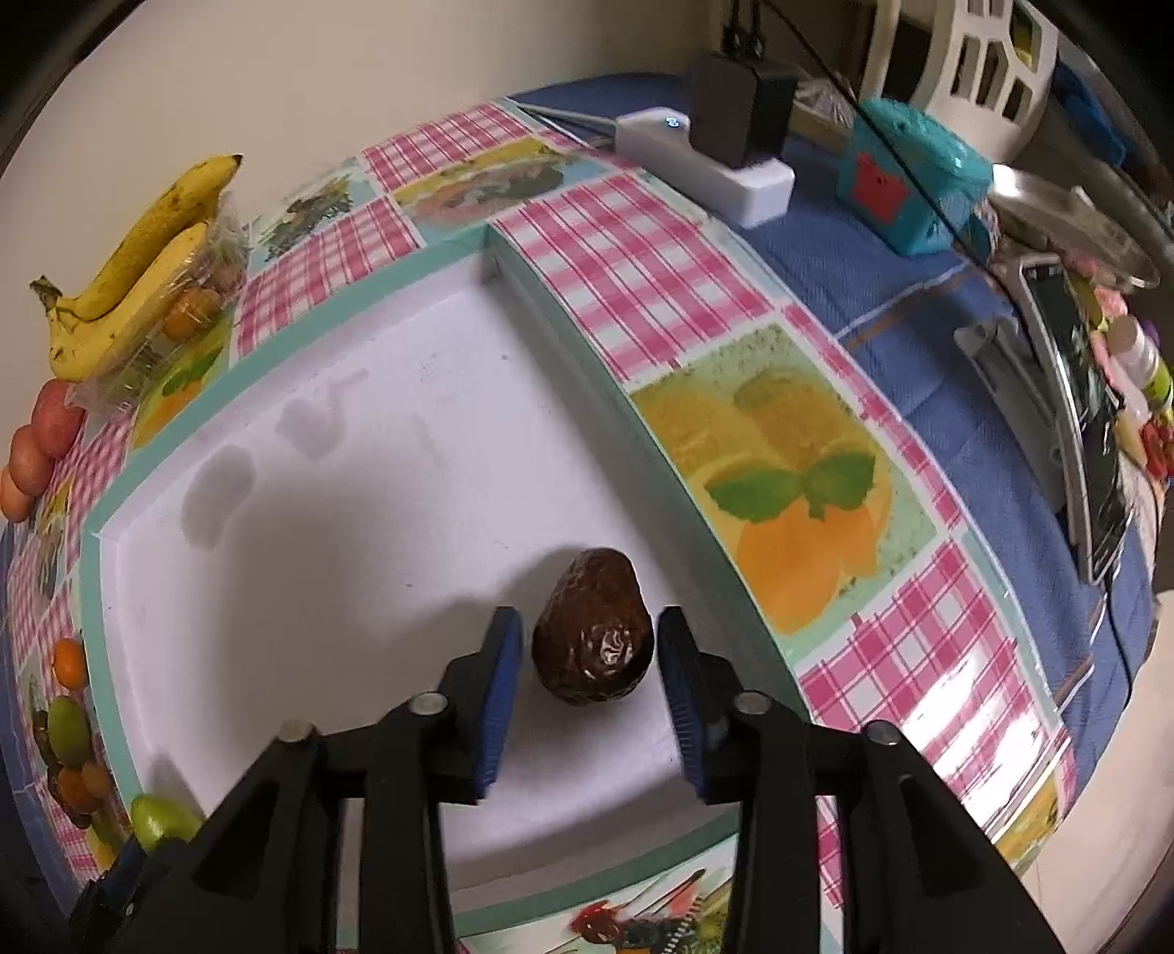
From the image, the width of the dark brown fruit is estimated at 0.032 meters.
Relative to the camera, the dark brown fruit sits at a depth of 0.109 meters.
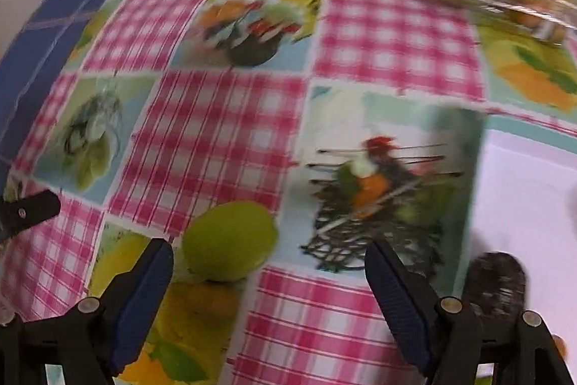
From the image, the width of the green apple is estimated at 0.050 meters.
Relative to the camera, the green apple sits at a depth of 0.142 meters.
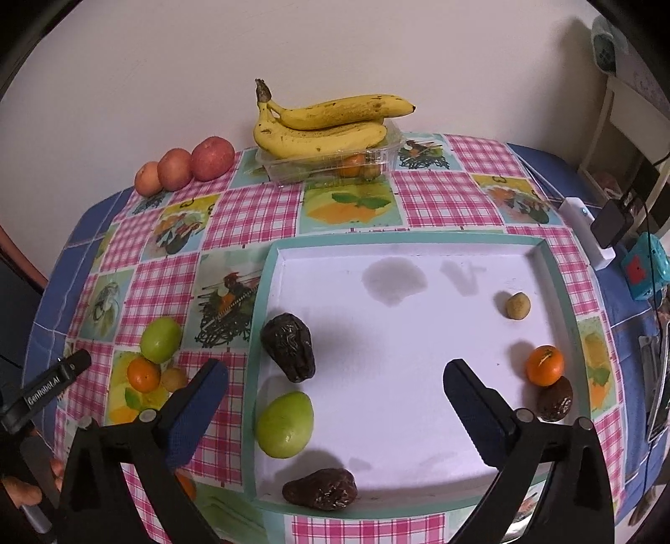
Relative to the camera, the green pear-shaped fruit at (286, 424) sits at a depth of 0.151 meters.
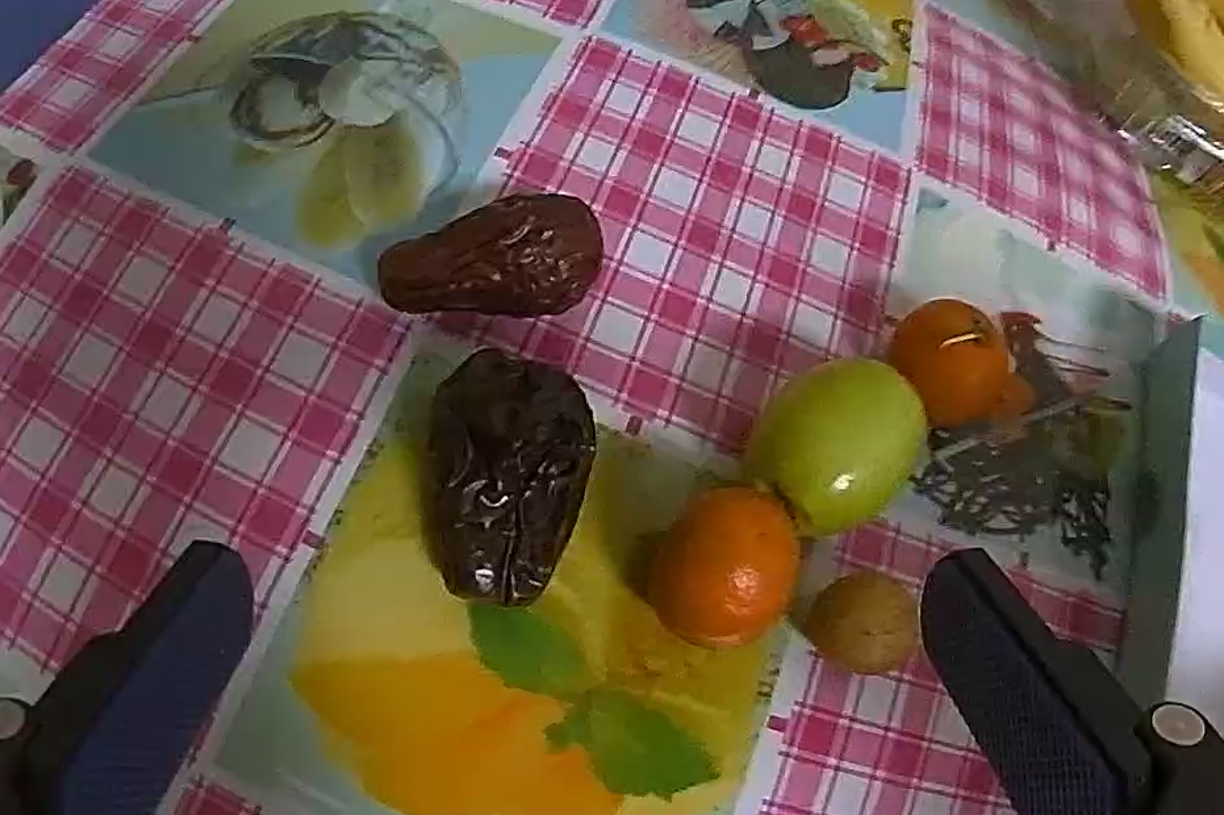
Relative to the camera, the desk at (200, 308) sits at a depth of 0.194 meters.
